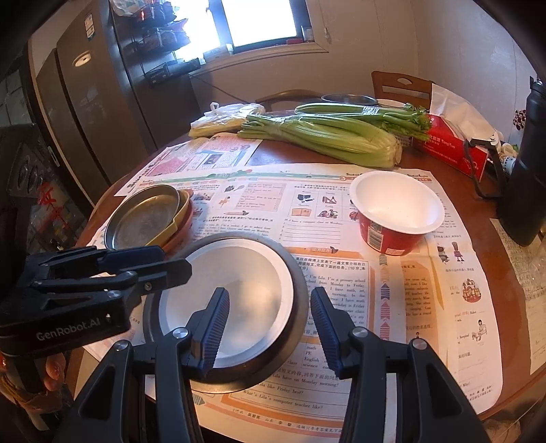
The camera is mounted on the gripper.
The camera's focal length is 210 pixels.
From the viewpoint of this photo, the point at <373, 339> is 70 mm away.
Of the point at <319, 167> and the point at <430, 228>, the lower depth value goes to the point at <430, 228>.
Behind the point at <333, 405>, at a greater camera distance, sits the point at <118, 221>, by 161 mm.
The Euclidean distance from the point at <430, 228> to the point at <333, 405> measures 172 mm.
